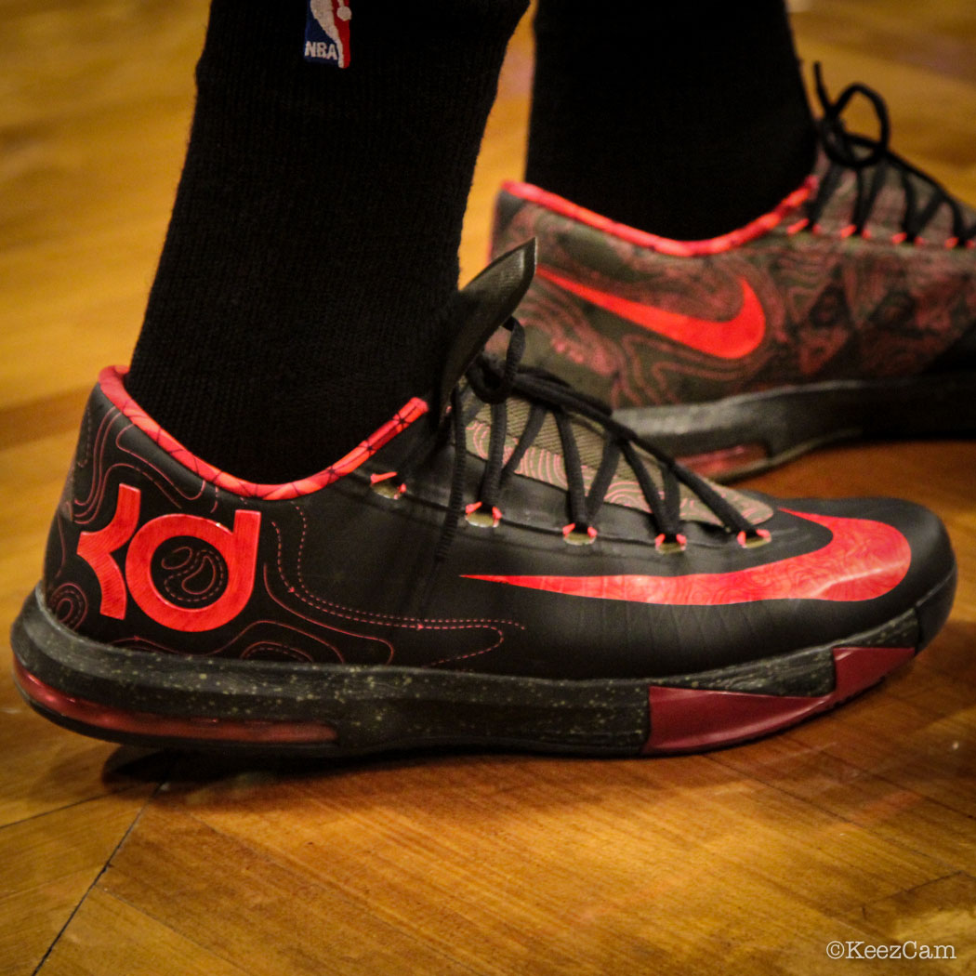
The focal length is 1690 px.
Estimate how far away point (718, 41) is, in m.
0.773
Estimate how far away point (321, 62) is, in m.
0.528
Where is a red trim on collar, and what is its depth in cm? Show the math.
Pixel: (236, 483)
Endpoints: (101, 389), (391, 440)
Apparent span = sqrt((391 - 101)**2 + (440 - 389)**2) = 294 px
True span ~ 9.9 cm
Depth = focal length * true span / apparent span = 1690 * 9.9 / 294 = 56.9 cm
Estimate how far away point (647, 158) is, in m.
0.775
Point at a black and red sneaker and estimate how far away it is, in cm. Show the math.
Pixel: (464, 582)
Endpoints: (40, 588), (949, 582)
Apparent span = sqrt((949 - 40)**2 + (588 - 582)**2) = 909 px
True span ~ 32.3 cm
Depth = focal length * true span / apparent span = 1690 * 32.3 / 909 = 60.1 cm
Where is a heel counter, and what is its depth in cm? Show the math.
Pixel: (61, 527)
Endpoints: (59, 619), (97, 387)
Apparent span = sqrt((97 - 59)**2 + (619 - 387)**2) = 235 px
True span ~ 8.1 cm
Depth = focal length * true span / apparent span = 1690 * 8.1 / 235 = 58.3 cm
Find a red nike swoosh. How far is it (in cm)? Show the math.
Pixel: (779, 580)
Endpoints: (470, 576), (908, 560)
Apparent span = sqrt((908 - 470)**2 + (576 - 560)**2) = 438 px
True span ~ 16.4 cm
Depth = focal length * true span / apparent span = 1690 * 16.4 / 438 = 63.3 cm
